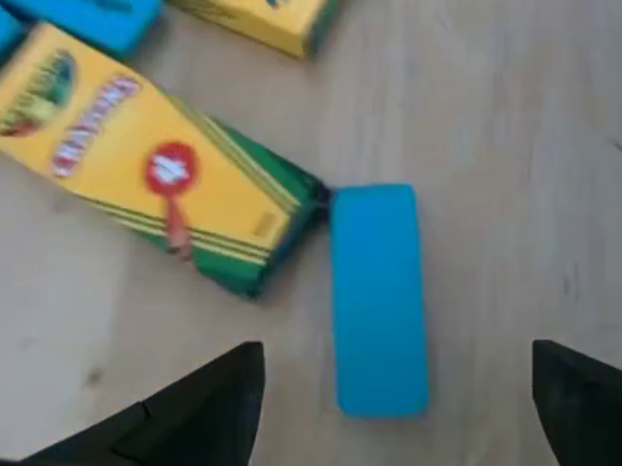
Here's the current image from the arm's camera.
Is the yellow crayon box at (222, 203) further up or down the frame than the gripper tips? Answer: In the frame, the yellow crayon box at (222, 203) appears further up.
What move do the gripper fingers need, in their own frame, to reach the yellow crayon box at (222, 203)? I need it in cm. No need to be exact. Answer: It's 4 centimeters left, 3 centimeters up and 2 centimeters forward.
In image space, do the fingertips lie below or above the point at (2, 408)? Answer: In the image, the fingertips are above the point at (2, 408).
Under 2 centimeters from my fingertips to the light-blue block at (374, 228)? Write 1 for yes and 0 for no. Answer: 0
